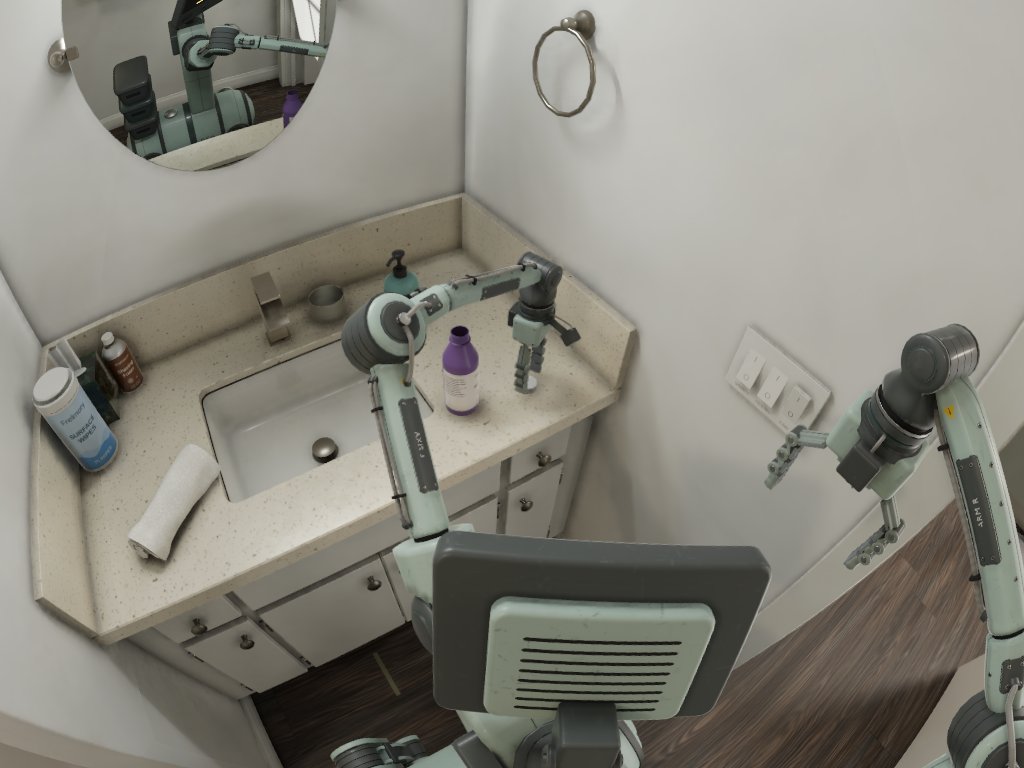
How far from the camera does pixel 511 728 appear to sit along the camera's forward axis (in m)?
0.442

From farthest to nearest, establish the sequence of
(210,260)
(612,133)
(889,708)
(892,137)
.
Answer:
(889,708)
(210,260)
(612,133)
(892,137)

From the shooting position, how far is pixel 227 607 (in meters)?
0.848

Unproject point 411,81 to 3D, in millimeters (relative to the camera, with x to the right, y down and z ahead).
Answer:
(-226, -680, 1040)

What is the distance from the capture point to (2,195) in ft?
2.075

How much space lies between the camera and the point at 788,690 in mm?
1339

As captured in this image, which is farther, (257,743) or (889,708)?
(889,708)

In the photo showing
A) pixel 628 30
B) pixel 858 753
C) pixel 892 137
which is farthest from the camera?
pixel 858 753

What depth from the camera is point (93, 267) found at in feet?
2.813

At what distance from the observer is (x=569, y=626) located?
1.138ft

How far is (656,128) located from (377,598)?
3.764 ft

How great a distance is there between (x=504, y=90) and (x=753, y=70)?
60.6cm

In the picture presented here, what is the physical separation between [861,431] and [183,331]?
50.67 inches

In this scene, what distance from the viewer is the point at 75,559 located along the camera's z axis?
66.8 cm

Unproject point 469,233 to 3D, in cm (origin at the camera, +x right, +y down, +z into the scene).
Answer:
(-11.3, -39.9, 135.9)

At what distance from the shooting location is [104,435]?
2.749ft

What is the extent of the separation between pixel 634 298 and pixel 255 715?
4.936ft

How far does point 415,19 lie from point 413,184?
1.358 feet

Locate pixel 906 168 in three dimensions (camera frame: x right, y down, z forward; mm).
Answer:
(443, -242, 443)

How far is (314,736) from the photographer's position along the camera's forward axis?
121.1 cm

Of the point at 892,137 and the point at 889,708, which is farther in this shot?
the point at 889,708

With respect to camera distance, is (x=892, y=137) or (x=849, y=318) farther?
(x=849, y=318)

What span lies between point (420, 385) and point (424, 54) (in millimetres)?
740
